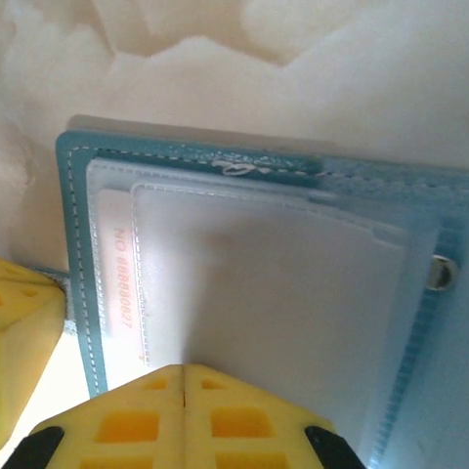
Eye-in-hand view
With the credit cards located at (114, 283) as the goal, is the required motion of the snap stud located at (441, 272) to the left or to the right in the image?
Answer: Left
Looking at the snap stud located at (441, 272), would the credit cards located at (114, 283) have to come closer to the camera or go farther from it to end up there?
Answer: Closer
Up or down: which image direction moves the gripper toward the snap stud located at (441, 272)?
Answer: Up
